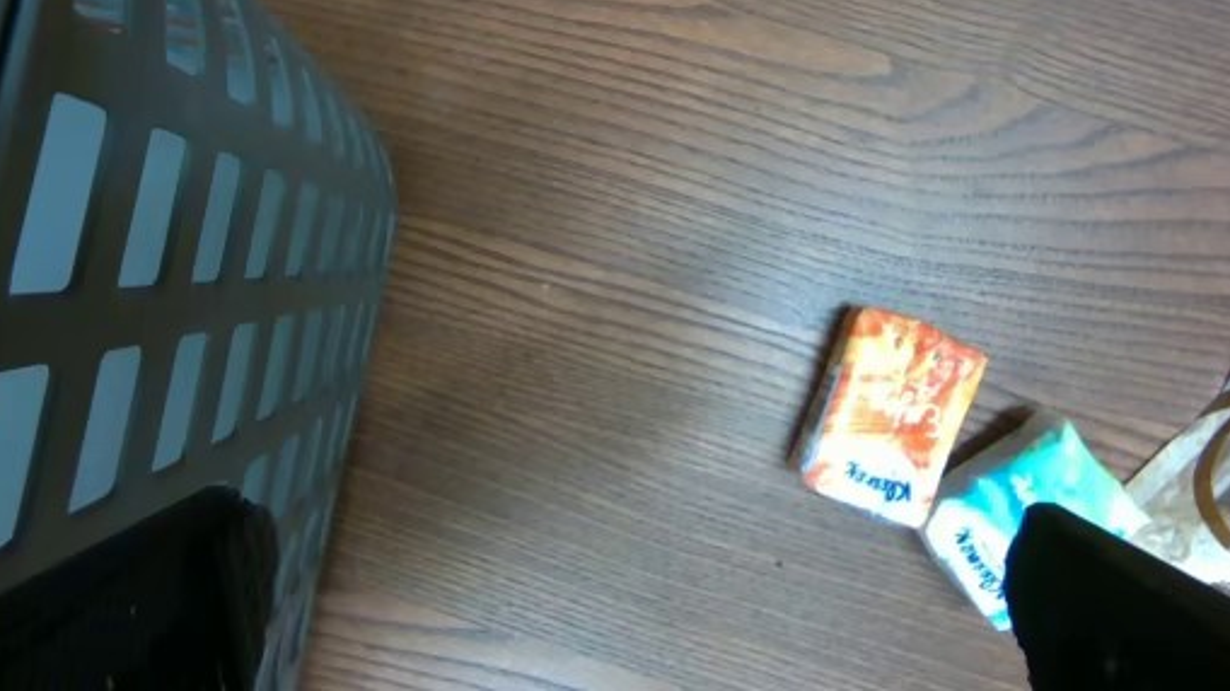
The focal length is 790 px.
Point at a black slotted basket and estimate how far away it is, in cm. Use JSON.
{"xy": [117, 317], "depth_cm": 12.3}
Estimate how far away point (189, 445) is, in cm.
16.0
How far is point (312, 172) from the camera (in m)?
0.215
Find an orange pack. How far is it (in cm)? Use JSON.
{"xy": [902, 375], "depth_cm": 30.9}
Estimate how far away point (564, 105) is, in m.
0.339
